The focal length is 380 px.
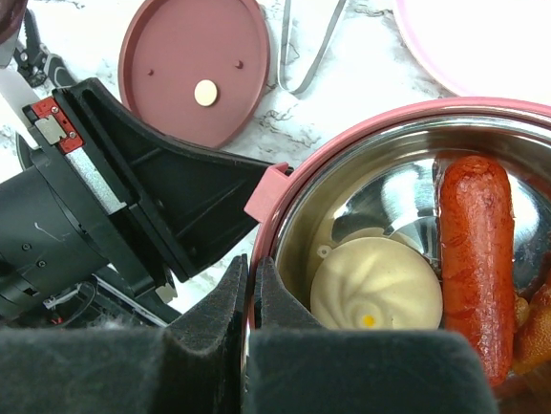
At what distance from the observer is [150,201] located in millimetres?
165

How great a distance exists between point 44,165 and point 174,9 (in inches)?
9.36

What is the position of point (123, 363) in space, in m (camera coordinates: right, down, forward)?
(-0.013, 0.013, 0.031)

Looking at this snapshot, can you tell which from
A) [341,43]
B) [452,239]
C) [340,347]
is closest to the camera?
[340,347]

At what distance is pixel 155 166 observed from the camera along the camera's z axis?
17.3 centimetres

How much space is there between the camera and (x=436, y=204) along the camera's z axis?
0.169 meters

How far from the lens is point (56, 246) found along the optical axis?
0.156 meters

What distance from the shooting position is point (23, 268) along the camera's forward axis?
0.506ft

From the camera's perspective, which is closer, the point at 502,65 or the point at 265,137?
the point at 502,65

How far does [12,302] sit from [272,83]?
229 mm

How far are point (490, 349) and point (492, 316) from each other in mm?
15

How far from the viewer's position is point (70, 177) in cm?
14.2

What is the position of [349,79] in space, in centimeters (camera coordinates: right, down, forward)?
(5.6, -9.5, 28.2)

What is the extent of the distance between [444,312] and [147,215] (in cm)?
14.1

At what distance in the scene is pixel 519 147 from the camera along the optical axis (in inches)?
5.60

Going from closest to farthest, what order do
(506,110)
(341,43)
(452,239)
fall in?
(506,110) < (452,239) < (341,43)

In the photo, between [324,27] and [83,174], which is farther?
[324,27]

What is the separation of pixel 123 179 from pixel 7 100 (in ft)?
0.158

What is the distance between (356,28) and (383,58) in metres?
0.031

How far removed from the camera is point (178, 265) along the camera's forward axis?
0.587ft

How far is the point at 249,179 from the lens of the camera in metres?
0.197

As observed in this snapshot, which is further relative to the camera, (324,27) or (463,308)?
(324,27)

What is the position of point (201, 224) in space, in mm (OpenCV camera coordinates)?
(-37, 9, 190)
